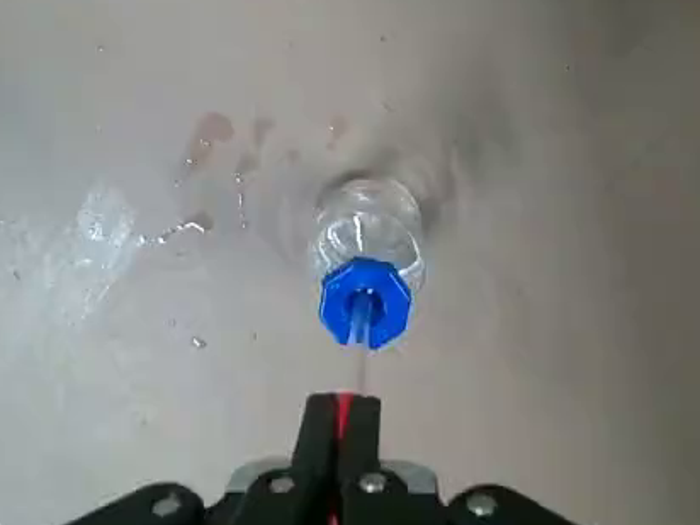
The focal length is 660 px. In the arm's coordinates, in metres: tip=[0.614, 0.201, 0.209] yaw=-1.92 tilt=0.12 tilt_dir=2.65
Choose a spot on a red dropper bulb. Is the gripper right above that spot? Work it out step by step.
Red dropper bulb: at (342, 412)
Where the gripper would land: (365, 282)
Error right in the picture ≈ 0.001 m
Error up in the picture ≈ 0.013 m (as if seen from straight overhead; perspective puts the point's pixel below the landing spot)
Picture right, in the arm's axes = (cos(yaw), sin(yaw)) = (cos(-1.92), sin(-1.92)) = (-0.342, -0.940)
Picture up, in the arm's axes = (-sin(yaw), cos(yaw)) = (0.940, -0.342)
Move = error right × picture right + error up × picture up = 0.001 × (-0.342, -0.940) + 0.013 × (0.940, -0.342) = (0.012, -0.005) m
Target = tip + move = (0.614, 0.201) + (0.012, -0.005) = (0.626, 0.196) m
Distance to move = √(0.012² + (-0.005)²) = 0.013 m
Lined up (within 0.02 m)? 0.013 < 0.02, so yes
